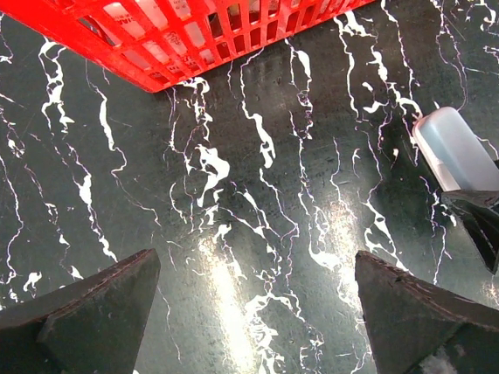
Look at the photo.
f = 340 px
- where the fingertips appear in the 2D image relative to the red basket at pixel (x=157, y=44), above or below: Below.
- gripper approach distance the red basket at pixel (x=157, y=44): 14.5 centimeters.
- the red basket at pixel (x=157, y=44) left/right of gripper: Left.
